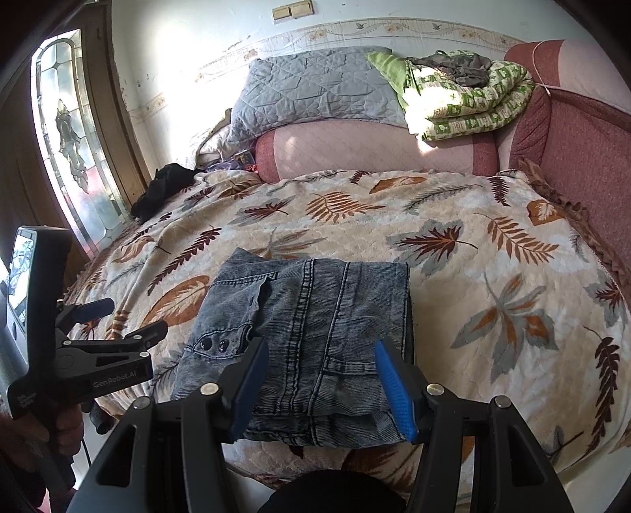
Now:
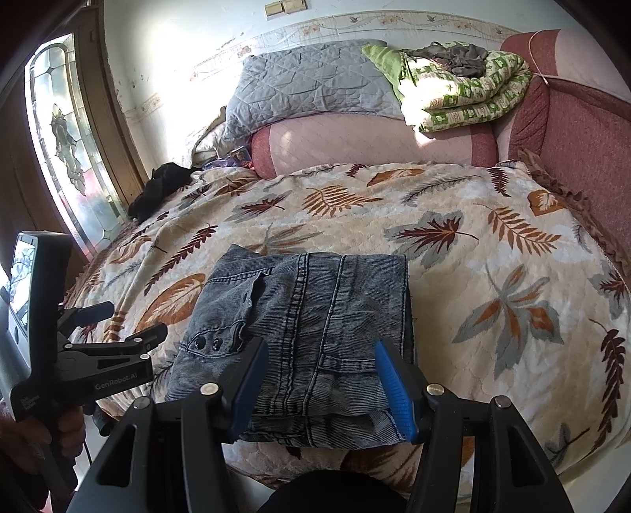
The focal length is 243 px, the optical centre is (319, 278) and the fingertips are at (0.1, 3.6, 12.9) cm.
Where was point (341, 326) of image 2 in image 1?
[345, 330]
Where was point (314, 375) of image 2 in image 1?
[319, 376]
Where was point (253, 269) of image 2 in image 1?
[259, 273]
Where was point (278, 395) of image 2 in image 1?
[284, 396]
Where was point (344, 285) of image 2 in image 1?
[348, 291]
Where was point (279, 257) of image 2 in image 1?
[284, 261]
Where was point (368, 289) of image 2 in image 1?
[371, 295]
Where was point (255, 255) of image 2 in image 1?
[260, 259]
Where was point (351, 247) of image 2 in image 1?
[353, 253]
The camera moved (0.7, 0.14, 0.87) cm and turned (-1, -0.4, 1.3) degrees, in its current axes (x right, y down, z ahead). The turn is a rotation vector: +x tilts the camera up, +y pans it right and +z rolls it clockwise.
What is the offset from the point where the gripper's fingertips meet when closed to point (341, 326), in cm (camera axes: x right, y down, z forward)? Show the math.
Same point in image 1: (345, 330)
Lens distortion: small
With the camera's turn undone = (345, 330) rotated by (1, 0.4, -1.3) degrees = (348, 325)
Parallax in x = 348 − 341 = 7 px, too small to triangulate
Estimated depth ≈ 20.4 cm
Right of the camera = (x − centre x) × depth ÷ focal length = (341 − 319) × 20.4 ÷ 243 = 1.8 cm
Down from the camera = (y − centre y) × depth ÷ focal length = (326 − 278) × 20.4 ÷ 243 = 4.0 cm
From the fingertips = (right, down, depth) − fingertips = (1.8, 4.0, 20.4) − (0.1, 3.6, 12.9) = (1.7, 0.4, 7.5) cm
If I closed now, would that point be between the fingertips? no
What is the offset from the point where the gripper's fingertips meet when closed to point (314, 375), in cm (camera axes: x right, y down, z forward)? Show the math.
Same point in image 1: (319, 376)
Lens distortion: small
With the camera's turn undone = (319, 376) rotated by (1, 0.4, -1.3) degrees = (323, 371)
Parallax in x = 323 − 314 = 9 px, too small to triangulate
Estimated depth ≈ 17.9 cm
Right of the camera ≈ -0.4 cm
Down from the camera ≈ 7.6 cm
From the fingertips = (right, down, depth) − fingertips = (-0.4, 7.6, 17.9) − (0.1, 3.6, 12.9) = (-0.5, 4.0, 5.0) cm
If I closed now, would that point be between the fingertips? no
